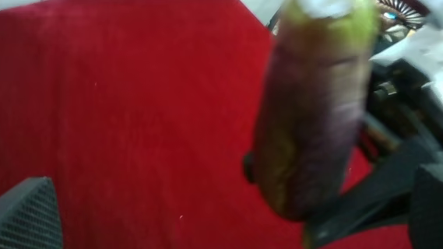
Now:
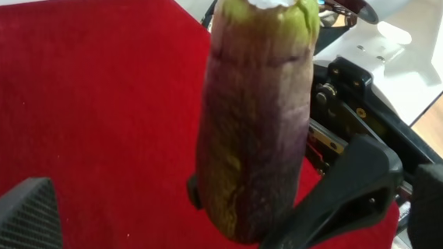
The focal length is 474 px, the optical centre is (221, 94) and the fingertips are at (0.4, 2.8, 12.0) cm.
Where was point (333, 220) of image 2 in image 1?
[380, 212]
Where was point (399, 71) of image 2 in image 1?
out of view
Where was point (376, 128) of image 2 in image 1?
[432, 129]
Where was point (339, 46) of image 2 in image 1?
[403, 47]
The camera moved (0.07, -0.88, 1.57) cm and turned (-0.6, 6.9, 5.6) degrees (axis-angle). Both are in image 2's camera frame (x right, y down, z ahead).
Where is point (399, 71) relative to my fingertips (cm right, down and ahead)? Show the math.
Same point in image 1: out of view, so can't triangulate
Depth ≈ 24.4 cm
Right of the camera = (x - centre x) * depth / focal length = (399 - 221) * 24.4 / 474 = 9.2 cm
Down from the camera = (y - centre y) * depth / focal length = (71 - 94) * 24.4 / 474 = -1.2 cm
From the fingertips = (right, down, depth) - fingertips = (9.2, -1.2, 24.4) - (0.4, 2.8, 12.0) = (8.8, -4.0, 12.4) cm
Between the fingers? no
